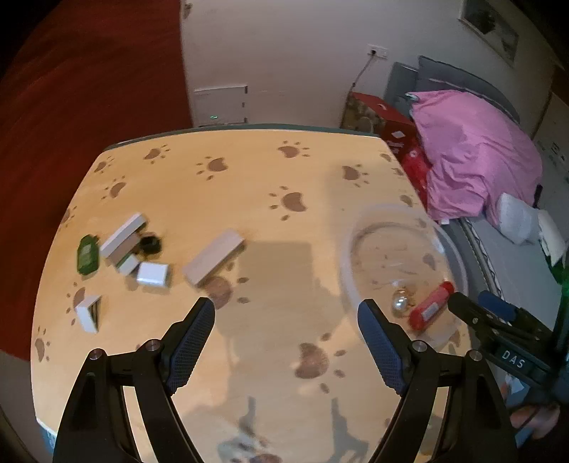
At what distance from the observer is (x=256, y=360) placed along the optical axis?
22.2cm

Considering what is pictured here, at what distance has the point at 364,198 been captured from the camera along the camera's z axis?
0.37 metres

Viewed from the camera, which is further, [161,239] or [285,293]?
[161,239]

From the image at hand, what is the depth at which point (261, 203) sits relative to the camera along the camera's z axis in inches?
13.29

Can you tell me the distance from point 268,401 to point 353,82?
184.0 centimetres

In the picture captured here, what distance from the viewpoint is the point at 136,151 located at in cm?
40.0

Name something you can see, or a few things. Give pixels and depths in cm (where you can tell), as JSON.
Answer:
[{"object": "black knob", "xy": [149, 244], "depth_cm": 26.0}, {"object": "long white block", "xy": [213, 262], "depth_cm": 26.5}, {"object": "white cube", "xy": [153, 274], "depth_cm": 24.0}, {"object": "paw-print table", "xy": [249, 185], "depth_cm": 35.6}, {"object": "white wedge", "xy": [87, 313]}]

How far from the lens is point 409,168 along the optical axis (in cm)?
124.1

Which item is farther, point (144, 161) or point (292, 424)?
point (144, 161)

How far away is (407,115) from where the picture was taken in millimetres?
1200

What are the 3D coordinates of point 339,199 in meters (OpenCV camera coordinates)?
(0.092, -0.071, 0.357)

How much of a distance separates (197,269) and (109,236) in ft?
0.64

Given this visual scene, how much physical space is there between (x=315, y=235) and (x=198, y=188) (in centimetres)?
21.1

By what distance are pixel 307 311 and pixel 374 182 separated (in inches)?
11.22

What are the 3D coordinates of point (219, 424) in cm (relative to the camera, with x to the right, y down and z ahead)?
(-7.3, 20.4, 17.4)

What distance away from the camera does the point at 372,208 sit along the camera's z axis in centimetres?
31.3

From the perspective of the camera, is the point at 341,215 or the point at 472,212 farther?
the point at 472,212

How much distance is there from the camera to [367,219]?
12.88 inches
